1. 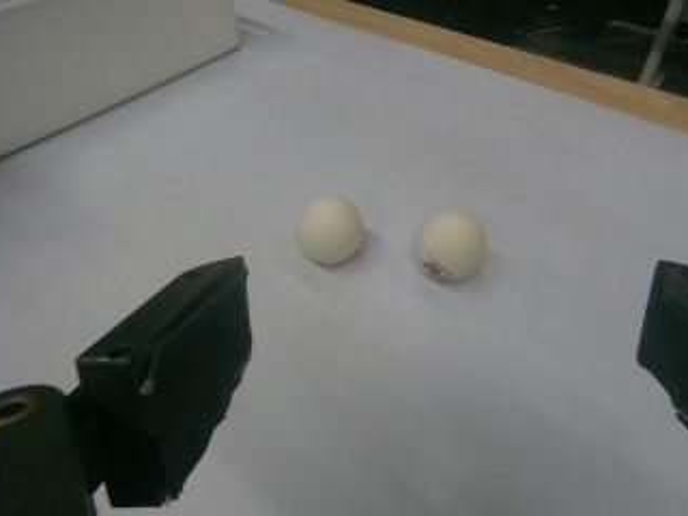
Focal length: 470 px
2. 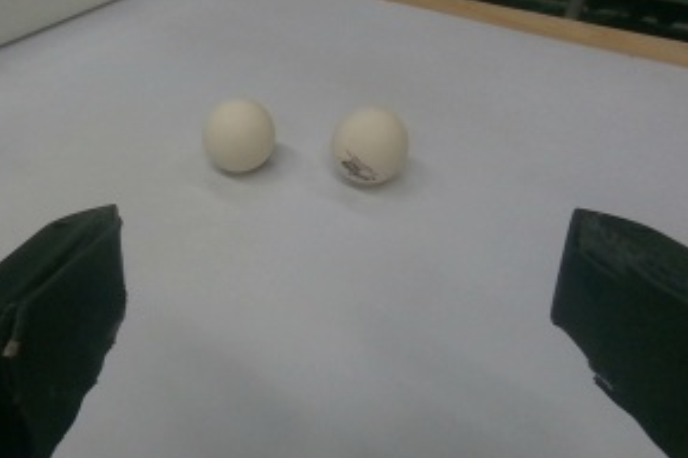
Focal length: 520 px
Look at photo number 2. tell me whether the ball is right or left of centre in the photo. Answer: Left
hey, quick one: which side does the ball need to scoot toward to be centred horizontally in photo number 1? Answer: Left
